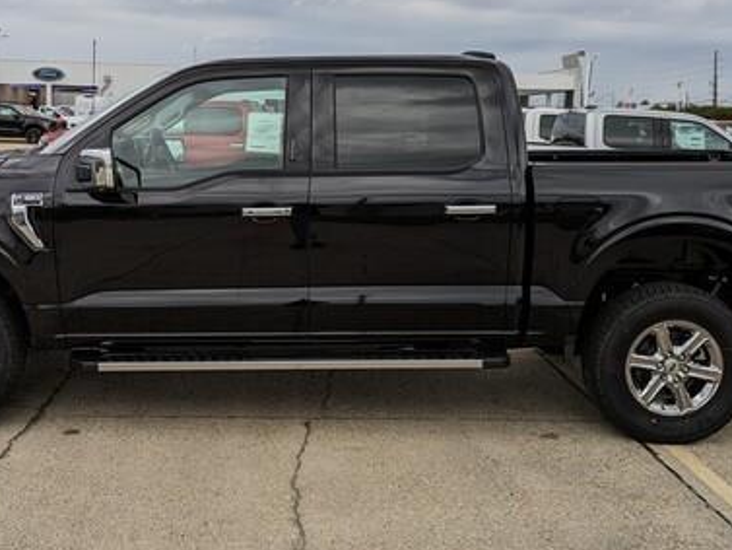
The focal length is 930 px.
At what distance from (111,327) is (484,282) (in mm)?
1873

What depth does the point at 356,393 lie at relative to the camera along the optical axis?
18.2ft

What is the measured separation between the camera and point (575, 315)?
4.75 meters

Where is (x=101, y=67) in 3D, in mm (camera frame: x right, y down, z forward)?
(-22333, -17555, 77037)

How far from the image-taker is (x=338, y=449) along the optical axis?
4.64 meters

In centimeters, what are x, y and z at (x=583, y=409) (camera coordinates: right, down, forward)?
(124, 76, 538)

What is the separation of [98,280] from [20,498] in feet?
3.57

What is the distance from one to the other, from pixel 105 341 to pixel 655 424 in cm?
279

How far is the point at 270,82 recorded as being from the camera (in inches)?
184

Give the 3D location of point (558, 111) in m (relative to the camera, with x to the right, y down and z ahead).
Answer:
(3.12, -2.65, 14.95)

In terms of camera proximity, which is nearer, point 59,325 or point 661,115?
point 59,325

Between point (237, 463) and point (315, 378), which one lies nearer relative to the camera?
point (237, 463)

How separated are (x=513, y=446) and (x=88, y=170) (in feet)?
8.18

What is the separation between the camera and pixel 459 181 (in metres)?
4.60

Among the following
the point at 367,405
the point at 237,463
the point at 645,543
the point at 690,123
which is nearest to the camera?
the point at 645,543

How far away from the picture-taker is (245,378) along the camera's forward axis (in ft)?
19.1

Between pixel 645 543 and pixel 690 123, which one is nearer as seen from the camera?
pixel 645 543

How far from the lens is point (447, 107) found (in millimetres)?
4708

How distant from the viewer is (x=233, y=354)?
4.67m

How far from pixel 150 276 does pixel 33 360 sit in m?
2.01

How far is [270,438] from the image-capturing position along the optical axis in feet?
15.6

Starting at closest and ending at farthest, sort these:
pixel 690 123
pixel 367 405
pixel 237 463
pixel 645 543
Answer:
pixel 645 543
pixel 237 463
pixel 367 405
pixel 690 123

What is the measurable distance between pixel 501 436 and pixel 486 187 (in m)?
1.30
